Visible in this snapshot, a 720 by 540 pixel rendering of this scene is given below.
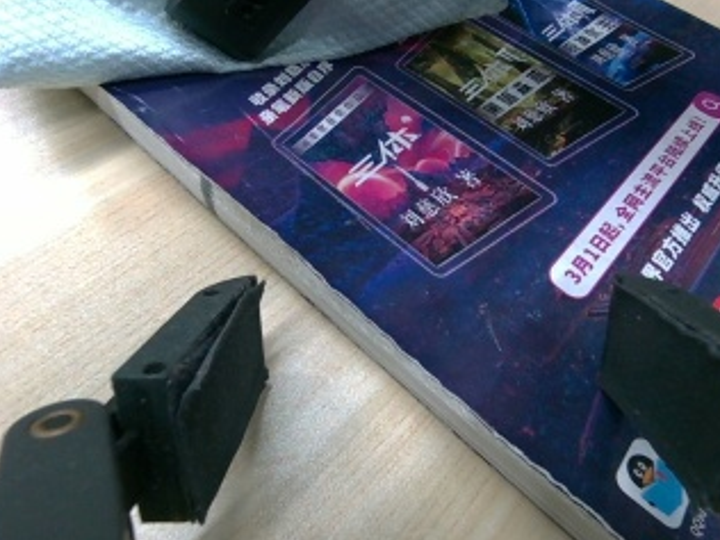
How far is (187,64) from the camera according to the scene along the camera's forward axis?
0.442 ft

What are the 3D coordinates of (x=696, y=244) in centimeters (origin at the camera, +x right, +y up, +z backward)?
(8.4, 0.6, -11.8)

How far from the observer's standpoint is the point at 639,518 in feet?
0.276

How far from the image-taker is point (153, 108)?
5.08 inches

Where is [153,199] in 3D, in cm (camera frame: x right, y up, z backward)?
(-5.2, 1.8, -12.9)

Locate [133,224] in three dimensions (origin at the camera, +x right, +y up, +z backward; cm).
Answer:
(-5.5, 1.1, -12.5)

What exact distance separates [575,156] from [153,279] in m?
0.112

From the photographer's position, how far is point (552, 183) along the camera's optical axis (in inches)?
4.94

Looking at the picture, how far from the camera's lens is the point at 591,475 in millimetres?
88

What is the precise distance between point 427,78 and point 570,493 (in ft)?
0.377

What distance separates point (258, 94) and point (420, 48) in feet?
0.174

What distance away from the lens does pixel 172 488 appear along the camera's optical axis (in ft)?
0.210

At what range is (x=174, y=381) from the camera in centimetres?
6.2

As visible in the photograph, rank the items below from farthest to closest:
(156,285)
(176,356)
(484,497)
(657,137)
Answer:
(657,137) → (156,285) → (484,497) → (176,356)

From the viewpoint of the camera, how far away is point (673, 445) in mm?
70

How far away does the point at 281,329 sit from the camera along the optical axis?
0.112m

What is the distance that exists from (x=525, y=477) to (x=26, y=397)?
0.325 feet

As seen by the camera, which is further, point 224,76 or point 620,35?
point 620,35

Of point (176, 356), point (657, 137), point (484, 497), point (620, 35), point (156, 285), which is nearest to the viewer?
point (176, 356)

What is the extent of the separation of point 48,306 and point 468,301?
3.60 inches

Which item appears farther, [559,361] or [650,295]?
[559,361]

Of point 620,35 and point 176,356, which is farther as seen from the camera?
point 620,35

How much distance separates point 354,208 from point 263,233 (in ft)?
0.072
